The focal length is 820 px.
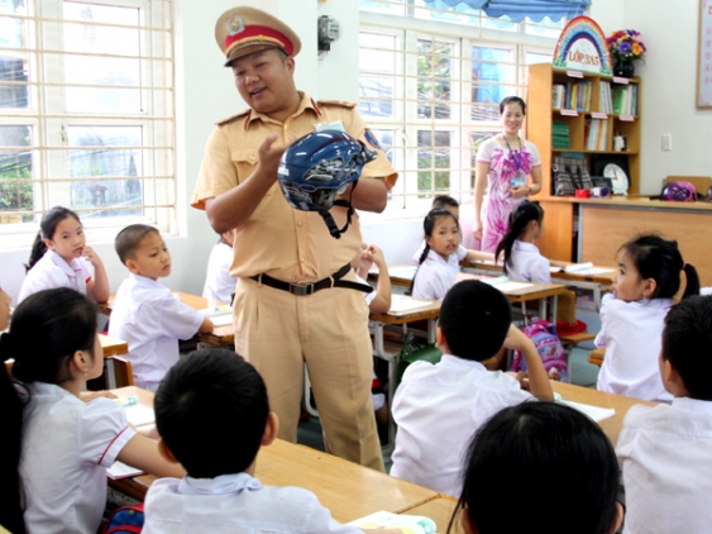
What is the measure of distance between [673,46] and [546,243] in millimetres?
2265

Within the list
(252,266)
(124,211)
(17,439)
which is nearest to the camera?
(17,439)

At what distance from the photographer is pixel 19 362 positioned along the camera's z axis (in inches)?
69.6

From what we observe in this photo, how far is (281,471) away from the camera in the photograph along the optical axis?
1.77 m

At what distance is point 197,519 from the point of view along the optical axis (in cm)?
123

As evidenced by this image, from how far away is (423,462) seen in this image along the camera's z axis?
6.48 feet

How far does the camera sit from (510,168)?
655 cm

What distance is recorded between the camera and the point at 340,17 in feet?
18.9

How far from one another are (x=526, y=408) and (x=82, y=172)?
450cm

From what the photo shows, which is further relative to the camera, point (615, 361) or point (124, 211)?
point (124, 211)

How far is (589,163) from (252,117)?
20.1ft

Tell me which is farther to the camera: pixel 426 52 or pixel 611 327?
pixel 426 52

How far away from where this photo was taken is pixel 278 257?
7.46 ft

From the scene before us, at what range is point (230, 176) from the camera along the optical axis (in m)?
2.33

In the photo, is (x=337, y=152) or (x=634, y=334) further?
(x=634, y=334)

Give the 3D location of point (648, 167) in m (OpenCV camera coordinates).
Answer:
(2.87, -0.98, 8.03)

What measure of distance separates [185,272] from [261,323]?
119 inches

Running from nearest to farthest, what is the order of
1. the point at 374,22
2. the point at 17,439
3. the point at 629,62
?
the point at 17,439 → the point at 374,22 → the point at 629,62

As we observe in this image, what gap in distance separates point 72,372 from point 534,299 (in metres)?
3.16

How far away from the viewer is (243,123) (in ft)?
7.70

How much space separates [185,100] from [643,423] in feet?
13.1

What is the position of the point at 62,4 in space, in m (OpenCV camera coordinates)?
(-1.71, -1.53, 4.81)

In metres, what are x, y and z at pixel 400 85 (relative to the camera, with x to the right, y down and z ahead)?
(0.36, -1.48, 6.69)
